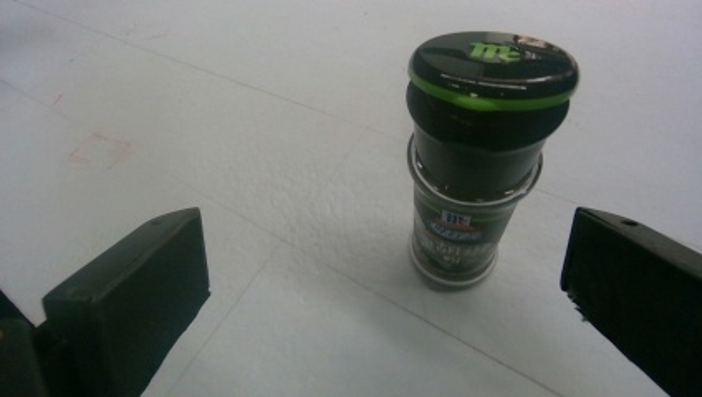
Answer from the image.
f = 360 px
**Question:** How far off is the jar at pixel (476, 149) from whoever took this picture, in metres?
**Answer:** Somewhere near 0.090 metres.

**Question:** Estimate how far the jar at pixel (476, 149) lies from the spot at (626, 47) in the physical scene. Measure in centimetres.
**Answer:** approx 23.7 centimetres

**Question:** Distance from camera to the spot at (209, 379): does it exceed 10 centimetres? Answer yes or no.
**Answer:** yes

